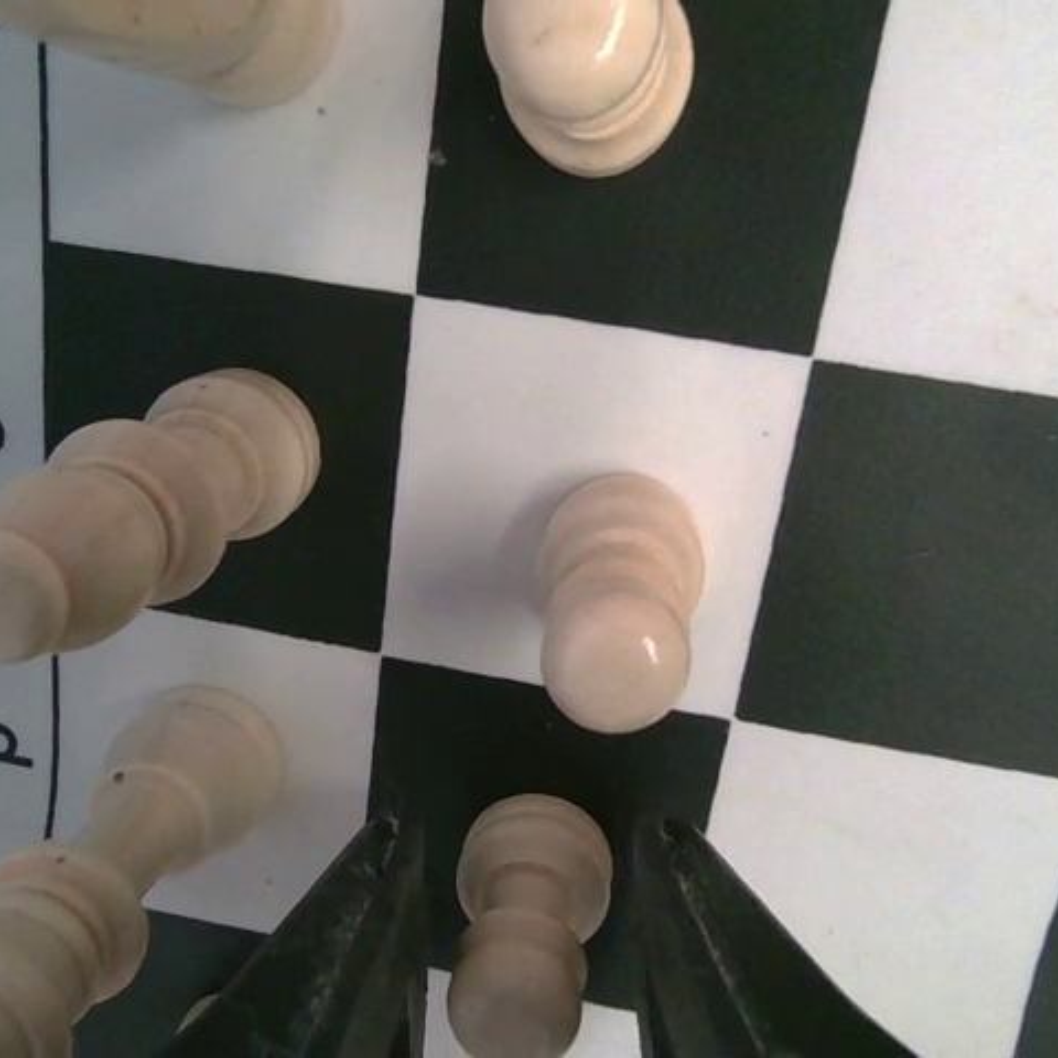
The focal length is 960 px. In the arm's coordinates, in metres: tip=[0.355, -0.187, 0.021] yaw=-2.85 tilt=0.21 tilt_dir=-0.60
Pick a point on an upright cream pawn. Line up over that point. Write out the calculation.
Upright cream pawn: at (527, 913)
Where the gripper would land: (527, 871)
Offset right in the image ≈ 0.002 m
Offset up in the image ≈ 0.003 m
Image right, in the arm's axes = (cos(yaw), sin(yaw)) = (cos(-2.85), sin(-2.85)) = (-0.958, -0.287)
Image up, in the arm's axes = (-sin(yaw), cos(yaw)) = (0.287, -0.958)
Move = offset right × image right + offset up × image up = 0.002 × (-0.958, -0.287) + 0.003 × (0.287, -0.958) = (-0.001, -0.003) m
Target = tip + move = (0.355, -0.187) + (-0.001, -0.003) = (0.354, -0.190) m
Distance to move = √((-0.001)² + (-0.003)²) = 0.003 m
Lined up before the move (within 0.02 m)? 0.003 < 0.02, so yes
